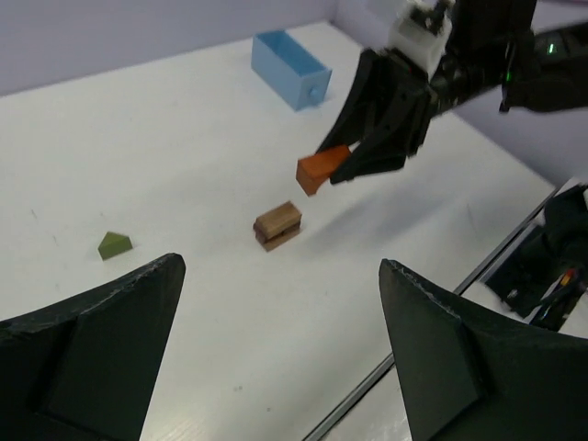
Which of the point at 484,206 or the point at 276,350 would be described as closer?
the point at 276,350

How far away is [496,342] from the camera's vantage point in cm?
6.4

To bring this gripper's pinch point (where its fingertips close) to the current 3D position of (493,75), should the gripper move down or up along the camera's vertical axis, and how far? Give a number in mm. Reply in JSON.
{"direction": "up", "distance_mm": 162}

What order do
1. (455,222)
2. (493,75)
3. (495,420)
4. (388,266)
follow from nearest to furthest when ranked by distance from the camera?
1. (495,420)
2. (388,266)
3. (493,75)
4. (455,222)

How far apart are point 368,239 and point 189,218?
0.270 metres

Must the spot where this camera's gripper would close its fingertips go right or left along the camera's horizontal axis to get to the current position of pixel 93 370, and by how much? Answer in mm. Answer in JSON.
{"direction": "left", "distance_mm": 42}

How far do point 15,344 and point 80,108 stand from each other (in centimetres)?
66.8

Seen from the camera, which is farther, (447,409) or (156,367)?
(156,367)

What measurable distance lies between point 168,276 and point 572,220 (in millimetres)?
523

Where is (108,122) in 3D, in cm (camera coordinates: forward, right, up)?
(60.2, -31.1, 17.0)

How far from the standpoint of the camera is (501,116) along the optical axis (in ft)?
2.530

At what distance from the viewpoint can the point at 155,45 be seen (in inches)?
27.79

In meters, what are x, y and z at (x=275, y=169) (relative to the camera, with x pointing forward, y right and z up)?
(0.608, -0.032, 0.091)

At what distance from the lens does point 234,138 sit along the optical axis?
2.080 feet

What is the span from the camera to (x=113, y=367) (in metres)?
0.095

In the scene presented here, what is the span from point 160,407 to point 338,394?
196mm

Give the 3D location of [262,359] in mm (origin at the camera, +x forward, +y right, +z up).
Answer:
(423, -37, -160)

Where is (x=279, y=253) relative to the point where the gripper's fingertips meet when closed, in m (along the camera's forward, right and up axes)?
(0.363, -0.014, -0.025)

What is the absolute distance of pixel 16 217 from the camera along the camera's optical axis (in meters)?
0.472

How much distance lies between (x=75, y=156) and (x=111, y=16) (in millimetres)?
265

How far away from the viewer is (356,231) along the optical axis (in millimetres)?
561

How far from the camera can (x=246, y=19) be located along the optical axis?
798 millimetres

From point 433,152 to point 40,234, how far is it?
0.672 meters

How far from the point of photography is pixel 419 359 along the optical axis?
0.332ft

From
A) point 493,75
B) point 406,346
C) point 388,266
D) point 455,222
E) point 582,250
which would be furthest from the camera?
point 455,222

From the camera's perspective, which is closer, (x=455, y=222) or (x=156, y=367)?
(x=156, y=367)

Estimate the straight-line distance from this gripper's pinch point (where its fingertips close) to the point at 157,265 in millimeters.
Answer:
47
